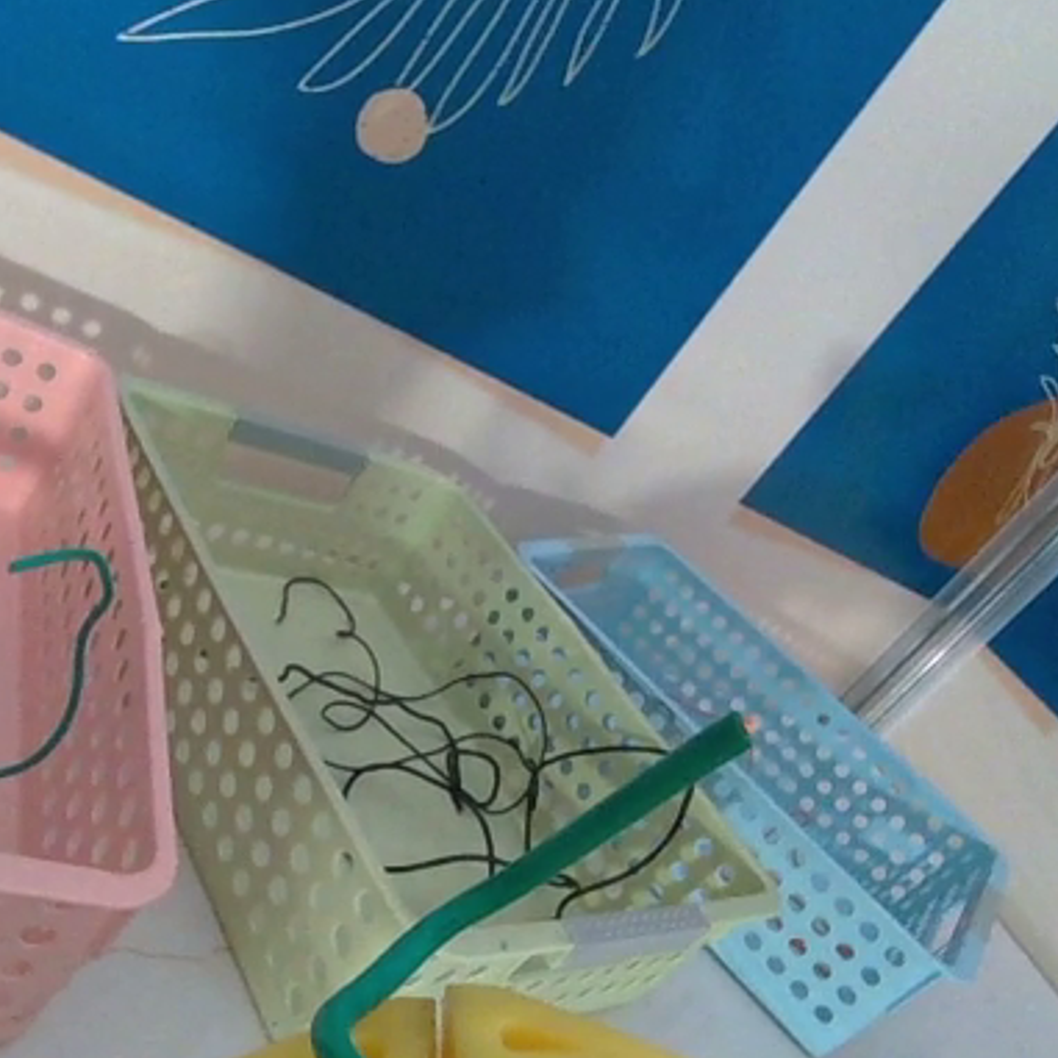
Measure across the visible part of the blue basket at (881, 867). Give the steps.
Physical size ~ 27.7 cm
Edge pixels: (520, 551), (930, 982)
Apparent size = sqrt((930 - 520)**2 + (982 - 551)**2) = 595 px
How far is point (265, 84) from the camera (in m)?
0.494
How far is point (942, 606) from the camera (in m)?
0.889
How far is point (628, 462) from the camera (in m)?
0.700
